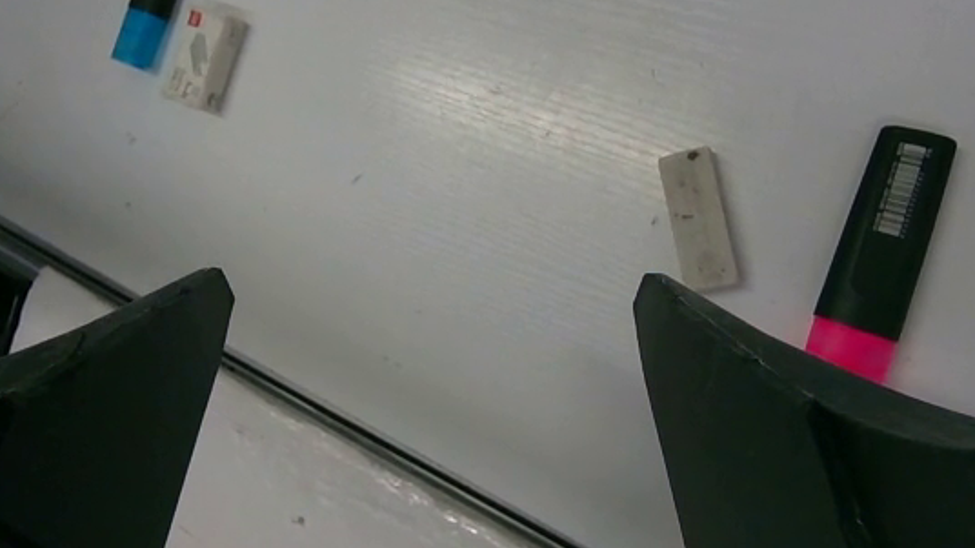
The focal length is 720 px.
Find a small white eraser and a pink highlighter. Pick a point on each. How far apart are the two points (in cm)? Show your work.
Small white eraser: at (701, 230), depth ≈ 27.3 cm
Pink highlighter: at (863, 306), depth ≈ 24.5 cm
Difference in the image plane ≈ 5.3 cm
Depth difference = 27.3 − 24.5 = 2.8 cm
Distance = √(difference in the image plane² + depth difference²) = √(5.3² + 2.8²) = 6.0 cm
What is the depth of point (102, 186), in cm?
43.4
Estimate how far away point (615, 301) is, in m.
0.296
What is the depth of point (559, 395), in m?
0.303
